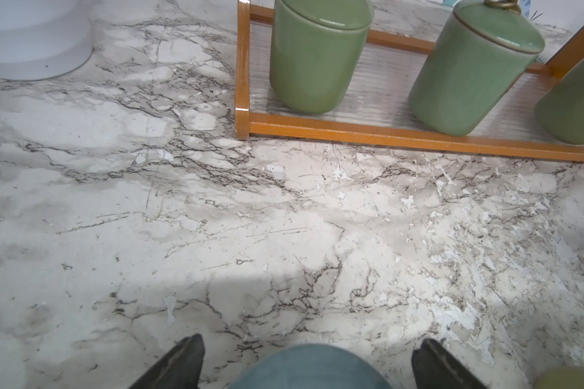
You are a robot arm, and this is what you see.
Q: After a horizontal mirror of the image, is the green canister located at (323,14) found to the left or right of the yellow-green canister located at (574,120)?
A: right
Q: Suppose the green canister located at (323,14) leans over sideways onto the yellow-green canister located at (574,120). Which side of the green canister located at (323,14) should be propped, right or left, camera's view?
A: right
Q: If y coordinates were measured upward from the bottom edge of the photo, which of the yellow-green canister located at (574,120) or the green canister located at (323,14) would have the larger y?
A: the green canister
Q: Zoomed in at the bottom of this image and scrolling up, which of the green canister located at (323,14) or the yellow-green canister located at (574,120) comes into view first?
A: the yellow-green canister
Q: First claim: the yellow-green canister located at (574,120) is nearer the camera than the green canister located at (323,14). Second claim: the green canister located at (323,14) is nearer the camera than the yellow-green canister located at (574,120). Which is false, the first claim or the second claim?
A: the first claim
